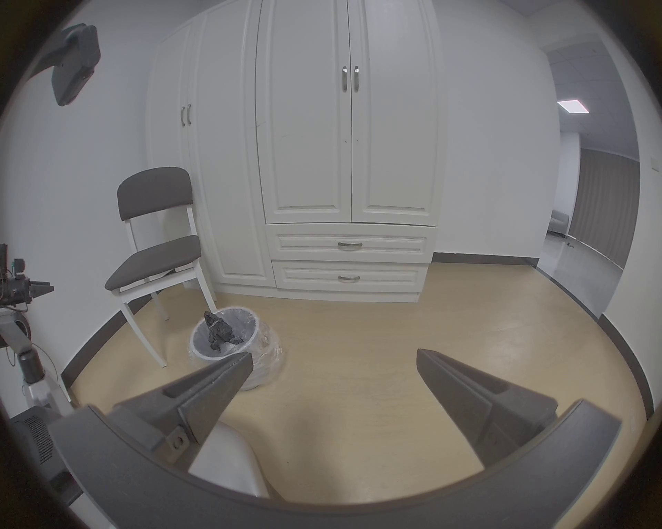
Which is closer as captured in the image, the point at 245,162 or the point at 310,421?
the point at 310,421

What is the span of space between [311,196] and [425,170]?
1.617 feet

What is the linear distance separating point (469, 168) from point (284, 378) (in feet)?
5.605

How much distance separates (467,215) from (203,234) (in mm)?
1843

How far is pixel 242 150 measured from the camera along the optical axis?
0.658 metres

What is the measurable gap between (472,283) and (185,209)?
1.922 m

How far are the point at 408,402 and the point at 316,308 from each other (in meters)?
0.621

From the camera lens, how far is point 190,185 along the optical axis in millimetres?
695

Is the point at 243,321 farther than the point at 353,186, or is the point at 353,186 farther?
the point at 353,186

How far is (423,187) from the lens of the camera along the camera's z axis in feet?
2.197

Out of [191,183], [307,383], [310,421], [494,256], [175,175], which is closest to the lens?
[310,421]

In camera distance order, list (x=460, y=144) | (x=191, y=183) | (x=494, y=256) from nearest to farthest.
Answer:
(x=191, y=183) → (x=460, y=144) → (x=494, y=256)

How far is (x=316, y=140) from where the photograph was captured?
2.066 feet

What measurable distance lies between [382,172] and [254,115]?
1.963 feet

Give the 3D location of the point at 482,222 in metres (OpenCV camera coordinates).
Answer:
(1.257, -0.352, 1.195)

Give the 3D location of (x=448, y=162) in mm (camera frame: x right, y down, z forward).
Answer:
(832, -733, 1029)

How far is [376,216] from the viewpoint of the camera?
0.752m

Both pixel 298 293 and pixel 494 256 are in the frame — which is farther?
pixel 494 256

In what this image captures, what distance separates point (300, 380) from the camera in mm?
579

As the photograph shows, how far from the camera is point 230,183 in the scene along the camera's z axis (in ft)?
2.396

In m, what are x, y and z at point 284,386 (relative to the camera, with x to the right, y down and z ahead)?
(-0.166, 0.434, 0.555)

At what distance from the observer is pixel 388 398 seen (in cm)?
50.3

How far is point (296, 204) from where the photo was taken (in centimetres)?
76.0
